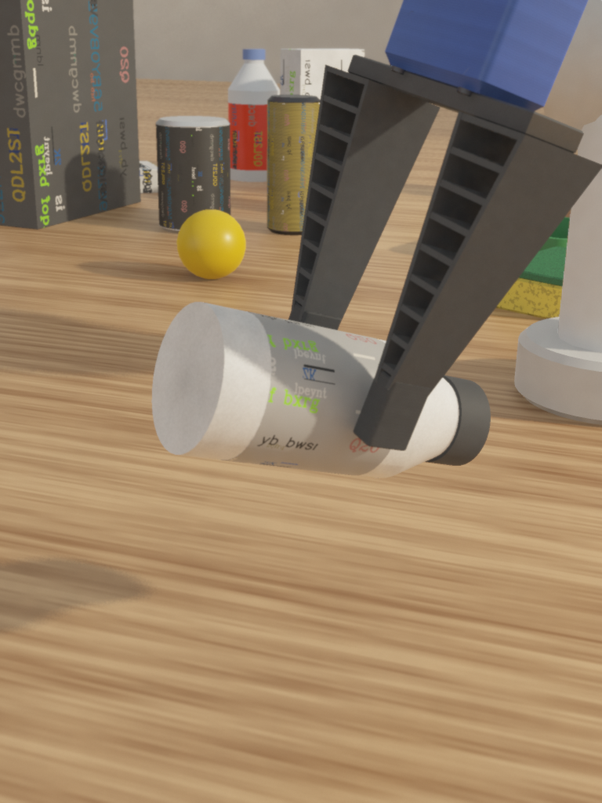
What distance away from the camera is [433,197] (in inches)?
10.66

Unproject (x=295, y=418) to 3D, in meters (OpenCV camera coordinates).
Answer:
(-0.002, 0.005, 0.284)

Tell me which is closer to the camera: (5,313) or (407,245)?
(5,313)

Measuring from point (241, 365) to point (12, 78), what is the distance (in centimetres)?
81.3

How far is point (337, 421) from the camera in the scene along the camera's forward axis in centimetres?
29.2

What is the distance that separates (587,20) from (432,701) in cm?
35.0

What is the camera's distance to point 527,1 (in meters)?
0.26

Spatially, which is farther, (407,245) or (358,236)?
(407,245)

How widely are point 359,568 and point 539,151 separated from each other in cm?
19.8

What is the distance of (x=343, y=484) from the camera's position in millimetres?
466

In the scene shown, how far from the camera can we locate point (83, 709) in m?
0.31

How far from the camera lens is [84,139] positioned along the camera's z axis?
3.518ft

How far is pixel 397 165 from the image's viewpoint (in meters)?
0.32

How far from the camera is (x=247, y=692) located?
12.58 inches

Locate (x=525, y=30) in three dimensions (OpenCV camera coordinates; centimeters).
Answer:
(5.8, -9.6, 26.0)

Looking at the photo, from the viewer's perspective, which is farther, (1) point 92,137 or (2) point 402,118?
(1) point 92,137

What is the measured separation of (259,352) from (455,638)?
0.14m
